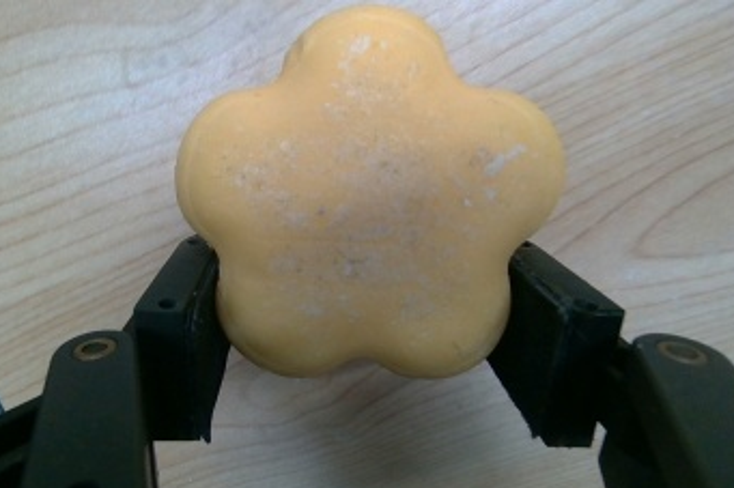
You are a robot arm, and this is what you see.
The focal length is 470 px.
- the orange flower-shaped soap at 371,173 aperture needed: 6.2 cm
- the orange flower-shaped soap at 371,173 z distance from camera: 7.2 cm
